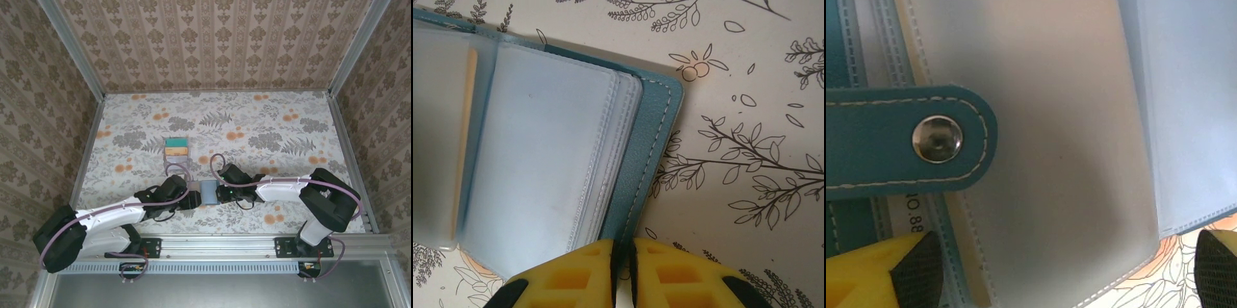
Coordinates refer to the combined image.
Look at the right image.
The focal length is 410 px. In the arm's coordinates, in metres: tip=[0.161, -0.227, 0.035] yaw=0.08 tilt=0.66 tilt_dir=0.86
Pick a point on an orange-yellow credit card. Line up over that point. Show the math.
Orange-yellow credit card: at (915, 54)
Where the gripper would land: (1057, 242)
Gap right in the image: about -0.031 m
Gap up in the image: about 0.046 m
Image right, in the arm's axes = (cos(yaw), sin(yaw)) = (cos(0.08), sin(0.08)) = (0.997, 0.080)
Image up, in the arm's axes = (-sin(yaw), cos(yaw)) = (-0.080, 0.997)
Move = gap right * image right + gap up * image up = -0.031 * (0.997, 0.080) + 0.046 * (-0.080, 0.997) = (-0.035, 0.043) m
Goal = tip + move = (0.161, -0.227) + (-0.035, 0.043) = (0.126, -0.184) m
Length of the move = sqrt((-0.035)^2 + 0.043^2) = 0.055 m
Lined up before moving (within 0.02 m)? 0.055 >= 0.02, so no
